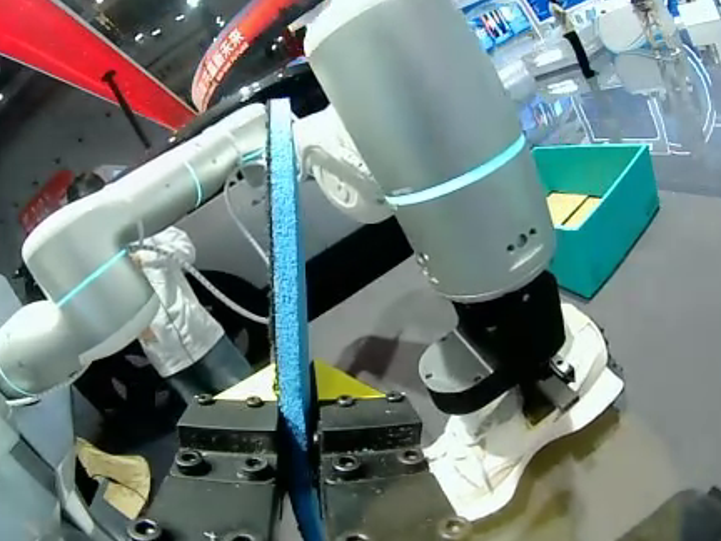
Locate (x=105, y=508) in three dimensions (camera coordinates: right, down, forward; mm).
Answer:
(-760, 818, 730)

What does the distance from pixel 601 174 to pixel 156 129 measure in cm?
681.5

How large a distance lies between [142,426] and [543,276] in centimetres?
348.2

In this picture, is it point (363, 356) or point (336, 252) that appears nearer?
point (363, 356)

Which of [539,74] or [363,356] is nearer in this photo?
[363,356]

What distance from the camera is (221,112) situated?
232.5 cm

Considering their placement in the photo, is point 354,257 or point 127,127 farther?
point 127,127

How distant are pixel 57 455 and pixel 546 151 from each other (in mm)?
1202

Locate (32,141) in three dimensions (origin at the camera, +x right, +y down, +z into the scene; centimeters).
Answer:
(-581.1, -222.7, 398.1)

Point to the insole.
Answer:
[287, 266]

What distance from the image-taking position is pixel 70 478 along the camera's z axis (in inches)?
14.69

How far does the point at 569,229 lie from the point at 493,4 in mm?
7761

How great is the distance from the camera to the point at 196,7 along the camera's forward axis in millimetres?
4545

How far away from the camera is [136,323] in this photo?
36.1 cm

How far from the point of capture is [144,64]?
488.6cm

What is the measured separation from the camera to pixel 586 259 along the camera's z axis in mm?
494

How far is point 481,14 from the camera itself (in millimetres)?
5670

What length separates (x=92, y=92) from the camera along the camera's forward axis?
14.155ft
